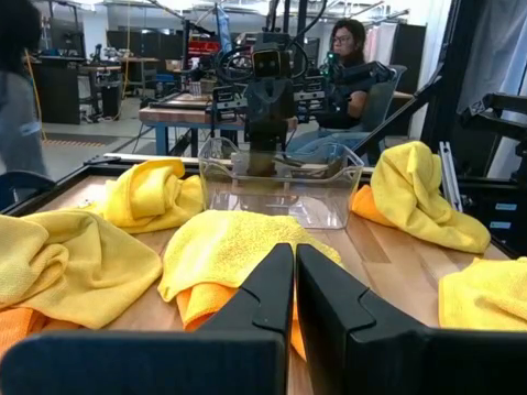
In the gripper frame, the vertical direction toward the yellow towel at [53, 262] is down.
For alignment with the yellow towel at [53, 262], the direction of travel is left.
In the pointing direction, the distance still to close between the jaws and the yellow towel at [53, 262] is 19.5 cm.
